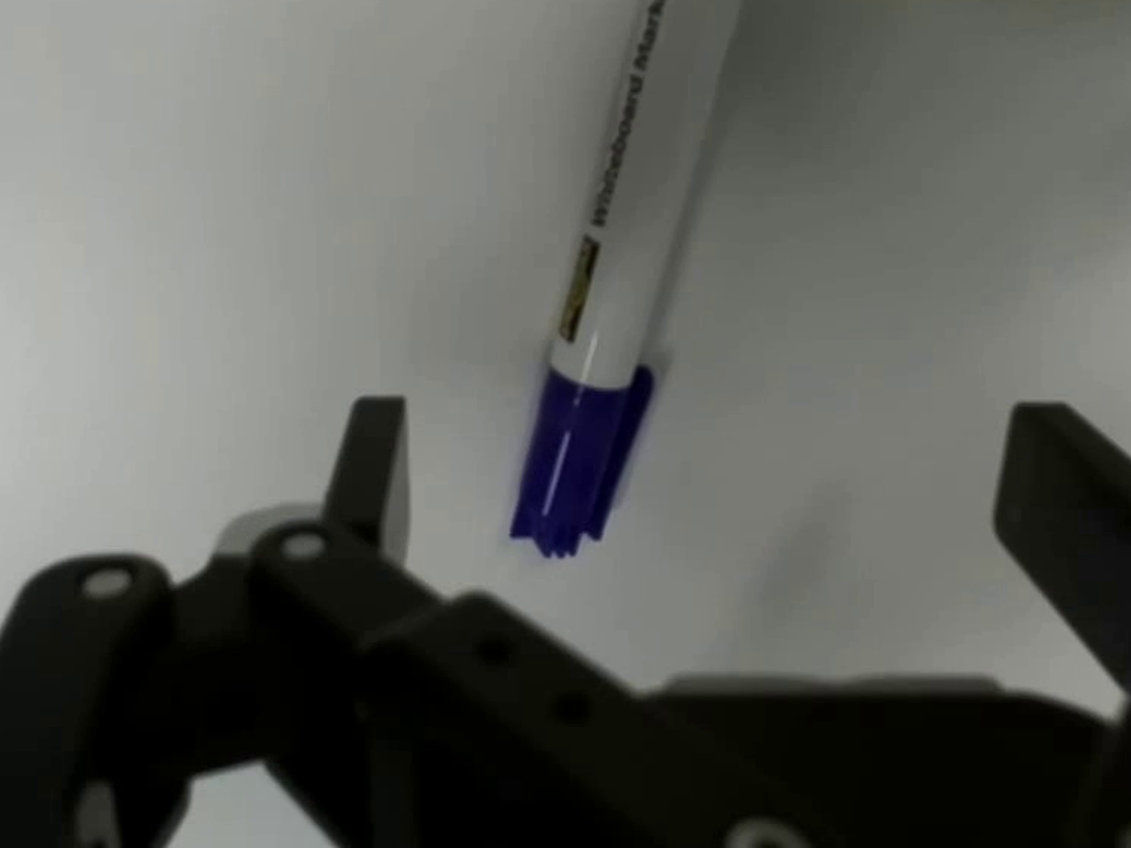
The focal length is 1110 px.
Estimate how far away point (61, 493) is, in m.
0.228
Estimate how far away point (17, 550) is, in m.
0.233
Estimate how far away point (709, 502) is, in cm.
22.7
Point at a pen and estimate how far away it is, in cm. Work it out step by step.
Pixel: (661, 114)
Opposite edges: (603, 158), (697, 180)
Size in the image = √((697 − 603)² + (180 − 158)²) = 97 px
True size ≈ 1.7 cm
Depth = focal length × true size / size in the image = 1110 × 1.7 / 97 = 19.5 cm
